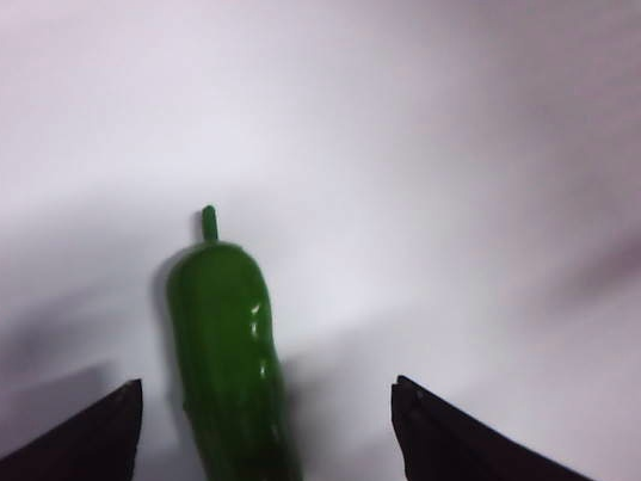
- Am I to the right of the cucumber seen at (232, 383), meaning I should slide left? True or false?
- true
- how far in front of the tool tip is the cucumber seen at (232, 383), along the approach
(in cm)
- 2.8 cm
